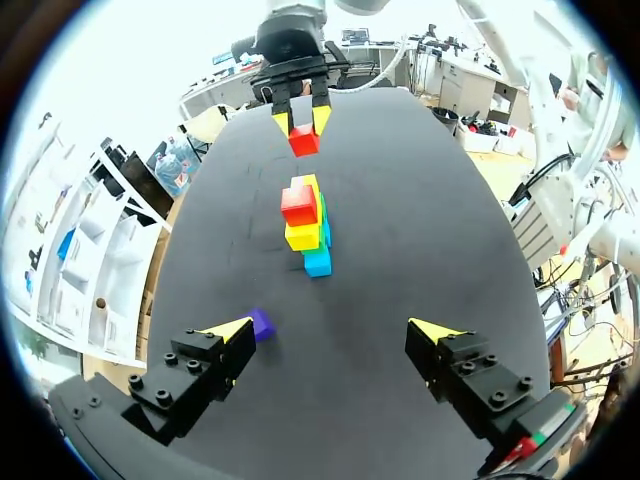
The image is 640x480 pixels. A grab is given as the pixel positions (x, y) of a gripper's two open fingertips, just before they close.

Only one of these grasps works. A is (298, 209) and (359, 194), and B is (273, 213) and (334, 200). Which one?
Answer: B

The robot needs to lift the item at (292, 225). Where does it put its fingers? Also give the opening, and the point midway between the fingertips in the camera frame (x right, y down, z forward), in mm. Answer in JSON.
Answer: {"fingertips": [[277, 227], [328, 220]], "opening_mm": 56, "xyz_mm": [-28, -22, 222]}

